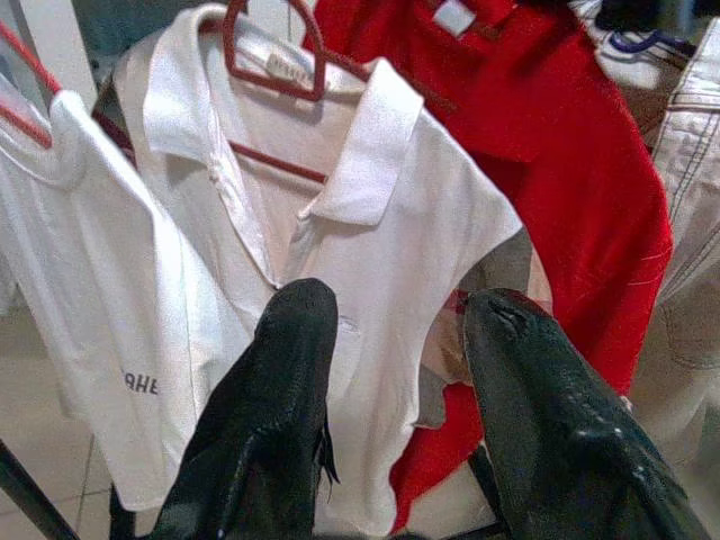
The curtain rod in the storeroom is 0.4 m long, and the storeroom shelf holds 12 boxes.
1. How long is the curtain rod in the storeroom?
The curtain rod is 0.4 m long.
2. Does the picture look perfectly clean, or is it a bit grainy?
A bit grainy
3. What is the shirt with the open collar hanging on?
A red hanger
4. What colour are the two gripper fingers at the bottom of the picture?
The gripper fingers are black.
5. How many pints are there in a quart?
Two pints
6. Between the spot at pixel x=338, y=63 and the spot at pixel x=393, y=515, how much farther out is the latter? Reply in plain English.
The front-to-back separation from the spot at pixel x=338, y=63 back to the spot at pixel x=393, y=515 is 27.0 centimetres.
7. What distance separates the white collared shirt at x=371, y=260 from the camera? Reply in plain English.
Looking through the camera, the white collared shirt at x=371, y=260 is about 31.6 centimetres away.
8. What is the distance between the spot at pixel x=591, y=163 and the white collared shirt at x=371, y=260, measured point to point? Reply in plain English.
The direct distance between the spot at pixel x=591, y=163 and the white collared shirt at x=371, y=260 works out to 15.5 centimetres.
9. What's the spatial distance between the spot at pixel x=136, y=97 and the spot at pixel x=653, y=232? Reply in plain English.
From the spot at pixel x=136, y=97 to the spot at pixel x=653, y=232 it is 34.6 centimetres.
